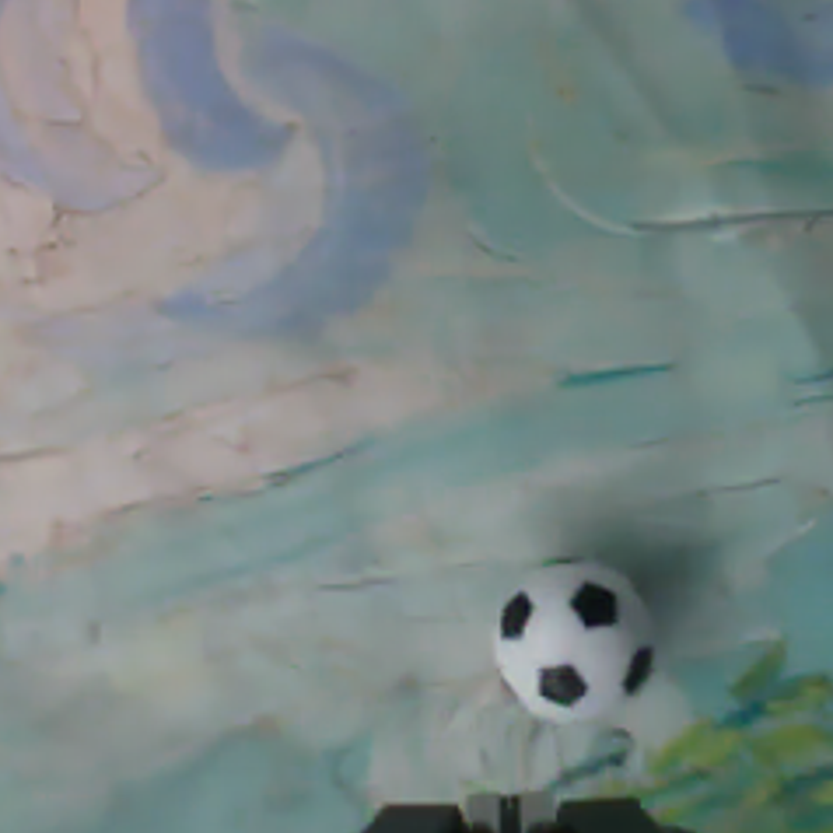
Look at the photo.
The soccer ball width?
Options: 32 millimetres | 52 millimetres | 134 millimetres | 83 millimetres
=> 32 millimetres
Tell me how far into the scene the soccer ball sits, measured from the camera.
Options: 636 millimetres | 326 millimetres
=> 326 millimetres
